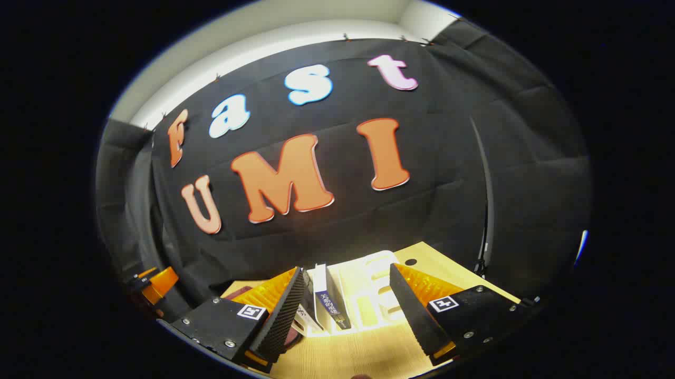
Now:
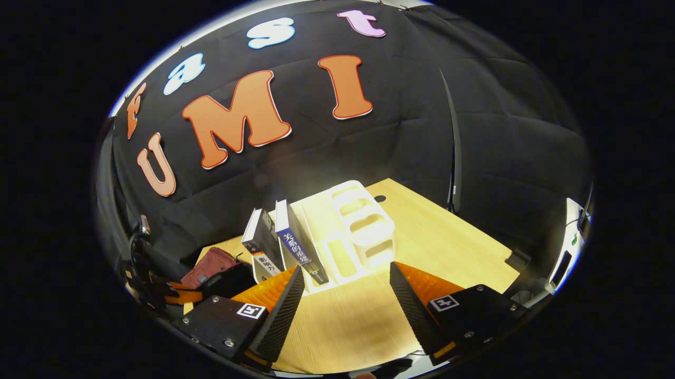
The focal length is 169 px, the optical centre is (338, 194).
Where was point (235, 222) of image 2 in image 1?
[272, 269]
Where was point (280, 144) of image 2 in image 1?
[323, 211]
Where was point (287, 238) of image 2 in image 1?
[323, 297]
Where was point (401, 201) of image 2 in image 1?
[430, 264]
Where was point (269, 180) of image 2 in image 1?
[309, 241]
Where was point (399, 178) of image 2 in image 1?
[432, 241]
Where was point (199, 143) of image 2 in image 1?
[247, 198]
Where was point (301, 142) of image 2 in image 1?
[341, 209]
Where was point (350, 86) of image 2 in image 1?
[388, 155]
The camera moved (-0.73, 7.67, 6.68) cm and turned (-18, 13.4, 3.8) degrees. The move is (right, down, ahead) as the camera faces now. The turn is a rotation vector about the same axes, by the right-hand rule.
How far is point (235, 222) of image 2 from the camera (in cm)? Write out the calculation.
Match in image 1: (272, 269)
Lens distortion: too large to triangulate
Depth by eye: about 66.7 cm
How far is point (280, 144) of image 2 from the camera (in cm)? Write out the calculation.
Match in image 1: (323, 211)
Lens distortion: too large to triangulate
Depth by eye: about 54.3 cm
